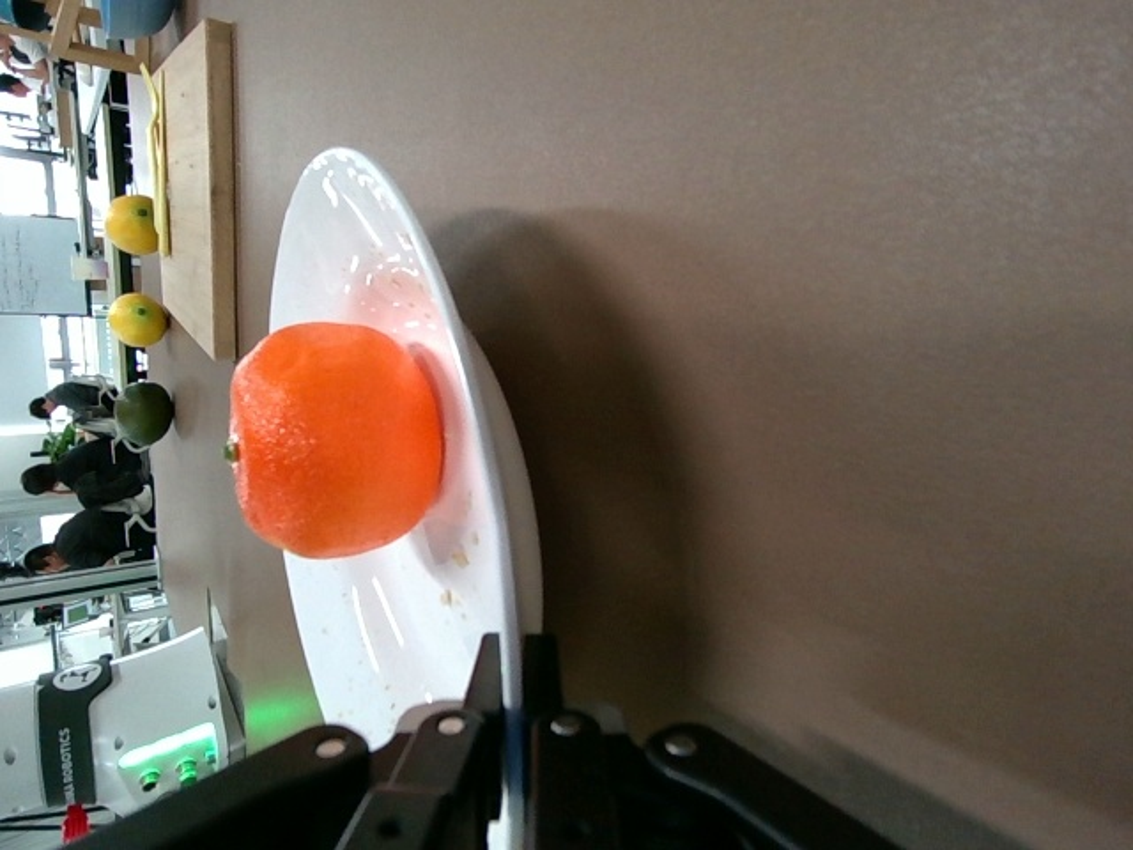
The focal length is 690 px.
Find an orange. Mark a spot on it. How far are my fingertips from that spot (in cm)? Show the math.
Where the fingertips would meet: at (525, 677), depth: about 16.4 cm
Orange: at (337, 443), depth: about 18.3 cm
Forward = object depth - fingertip depth = 18.3 - 16.4 = 1.9 cm
Right of the fingertips: about -5.2 cm
Down from the fingertips: about -5.6 cm
Distance = sqrt(forward^2 + right^2 + down^2) = sqrt(1.9^2 + (-5.2)^2 + (-5.6)^2) = 7.9 cm
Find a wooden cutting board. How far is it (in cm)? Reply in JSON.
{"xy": [195, 78], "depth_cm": 50.3}
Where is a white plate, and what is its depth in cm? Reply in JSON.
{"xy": [395, 618], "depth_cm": 25.7}
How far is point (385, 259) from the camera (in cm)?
21.2
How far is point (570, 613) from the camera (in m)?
0.184
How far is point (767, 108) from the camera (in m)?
0.124
